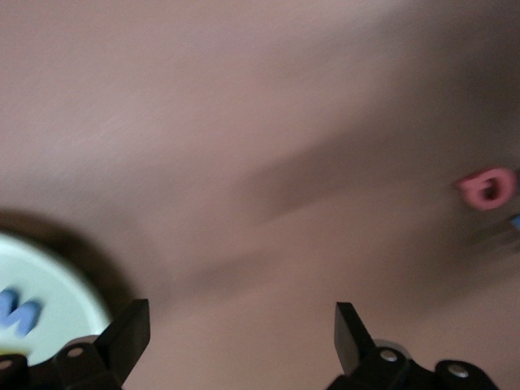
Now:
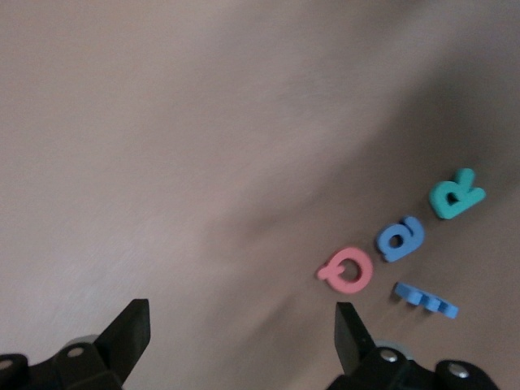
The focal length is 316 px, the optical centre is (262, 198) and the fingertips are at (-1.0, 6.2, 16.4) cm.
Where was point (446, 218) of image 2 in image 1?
out of view
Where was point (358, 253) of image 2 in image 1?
[507, 175]
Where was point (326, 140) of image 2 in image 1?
out of view
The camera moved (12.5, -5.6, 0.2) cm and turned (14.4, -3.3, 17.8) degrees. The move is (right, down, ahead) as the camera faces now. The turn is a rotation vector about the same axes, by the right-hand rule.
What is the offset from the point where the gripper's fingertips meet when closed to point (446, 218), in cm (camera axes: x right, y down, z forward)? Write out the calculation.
In image 1: out of view, so can't triangulate
Depth ~ 22.4 cm
Right of the camera ~ 13.2 cm
Down from the camera ~ 1.4 cm
From the fingertips = (right, down, depth) - fingertips = (13.2, 1.4, 22.4) - (-1.0, 6.2, 16.4) = (14.2, -4.8, 6.0) cm
If I closed now, would that point be between the fingertips? no
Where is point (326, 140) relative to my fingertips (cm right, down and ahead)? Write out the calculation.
In image 1: out of view, so can't triangulate
Depth ~ 22.4 cm
Right of the camera = (x - centre x) * depth / focal length = (326 - 262) * 22.4 / 316 = 4.5 cm
Down from the camera = (y - centre y) * depth / focal length = (140 - 198) * 22.4 / 316 = -4.1 cm
From the fingertips = (right, down, depth) - fingertips = (4.5, -4.1, 22.4) - (-1.0, 6.2, 16.4) = (5.5, -10.3, 6.0) cm
If I closed now, would that point be between the fingertips? no
